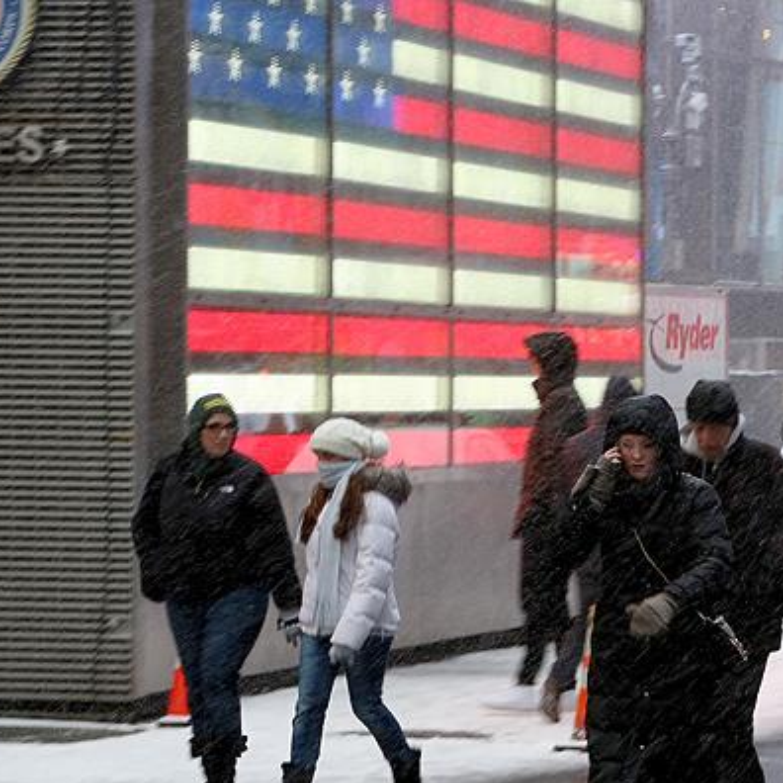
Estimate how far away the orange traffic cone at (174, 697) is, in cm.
1525.8
